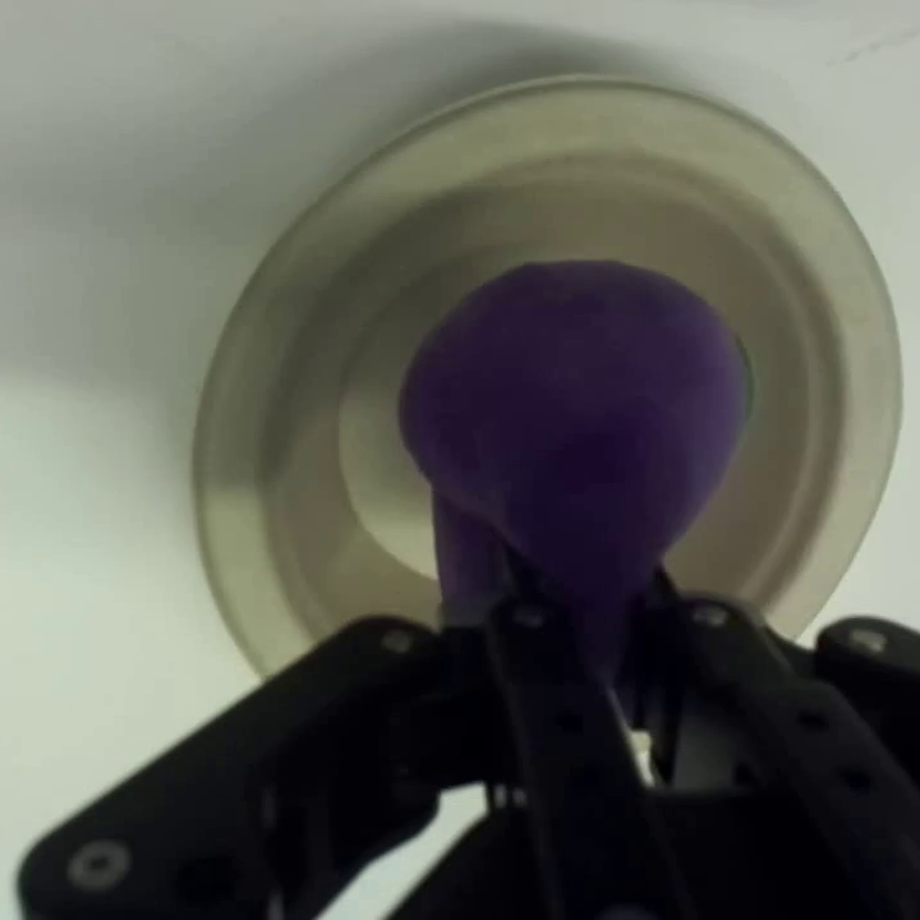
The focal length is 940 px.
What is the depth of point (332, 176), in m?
0.202
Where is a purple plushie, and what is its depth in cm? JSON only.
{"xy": [575, 387], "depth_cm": 15.0}
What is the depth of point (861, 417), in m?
0.210
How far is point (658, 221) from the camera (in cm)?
20.5
